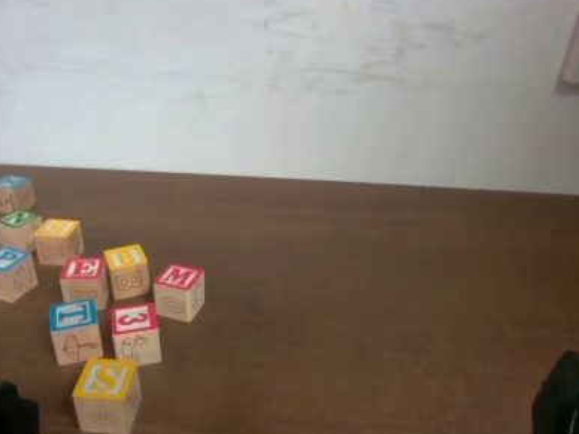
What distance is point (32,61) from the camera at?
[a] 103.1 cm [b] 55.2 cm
b

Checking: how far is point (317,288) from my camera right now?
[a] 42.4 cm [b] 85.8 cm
a

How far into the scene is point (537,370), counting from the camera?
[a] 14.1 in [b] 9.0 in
a

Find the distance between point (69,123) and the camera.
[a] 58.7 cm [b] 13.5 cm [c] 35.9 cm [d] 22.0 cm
a

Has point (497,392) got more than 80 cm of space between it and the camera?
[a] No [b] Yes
a

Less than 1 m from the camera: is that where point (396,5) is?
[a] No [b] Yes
b

